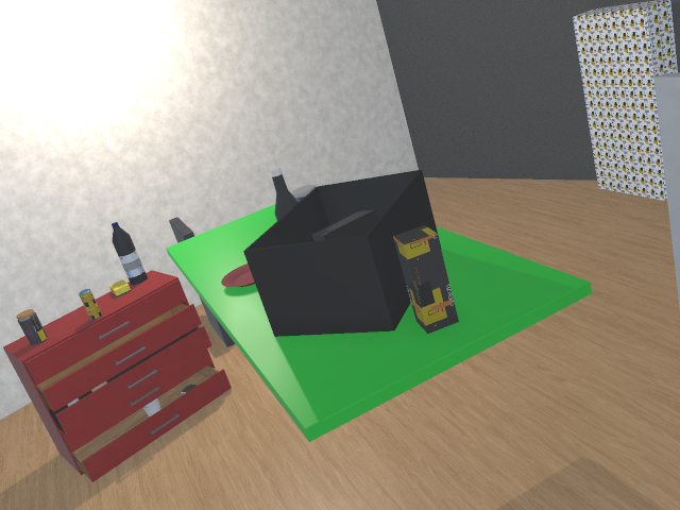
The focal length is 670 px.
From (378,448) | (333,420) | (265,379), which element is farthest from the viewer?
(378,448)

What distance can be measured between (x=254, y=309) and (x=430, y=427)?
1169mm

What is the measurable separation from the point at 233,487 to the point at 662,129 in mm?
1981

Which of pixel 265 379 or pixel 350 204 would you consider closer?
pixel 265 379

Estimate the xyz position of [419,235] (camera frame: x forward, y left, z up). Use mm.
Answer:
(1319, -155, 39)

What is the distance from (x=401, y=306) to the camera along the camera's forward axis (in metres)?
1.460

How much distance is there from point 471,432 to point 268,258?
1393mm

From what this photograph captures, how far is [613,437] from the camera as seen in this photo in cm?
227.7

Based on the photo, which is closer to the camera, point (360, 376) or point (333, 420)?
point (333, 420)

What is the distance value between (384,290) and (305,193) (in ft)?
2.182

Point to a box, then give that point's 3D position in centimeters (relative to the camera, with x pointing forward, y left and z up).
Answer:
(426, 278), at (132.6, -17.1, -4.7)

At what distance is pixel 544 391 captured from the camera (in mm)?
2605

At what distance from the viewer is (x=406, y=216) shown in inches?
60.62

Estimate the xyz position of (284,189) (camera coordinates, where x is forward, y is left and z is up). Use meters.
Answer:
(1.771, 0.147, 0.172)

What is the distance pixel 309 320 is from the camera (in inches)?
58.62

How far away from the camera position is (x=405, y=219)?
60.31 inches

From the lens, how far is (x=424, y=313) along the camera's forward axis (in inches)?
53.05

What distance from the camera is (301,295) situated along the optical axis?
146.7 centimetres
